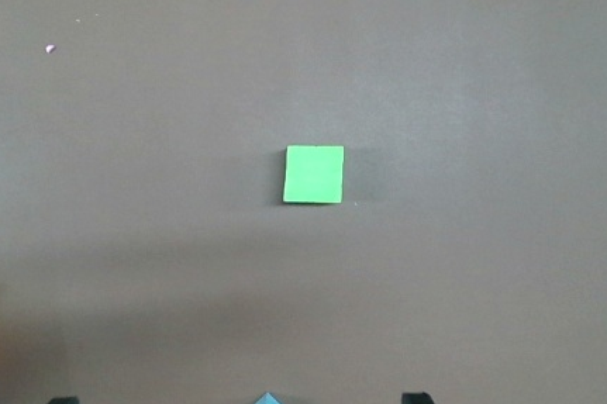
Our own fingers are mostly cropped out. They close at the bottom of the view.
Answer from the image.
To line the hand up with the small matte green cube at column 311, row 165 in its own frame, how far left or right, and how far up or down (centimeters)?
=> Move 4.8 cm to the right and 5.2 cm up.
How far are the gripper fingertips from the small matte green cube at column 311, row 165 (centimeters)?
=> Around 41.3 cm, I'd say.
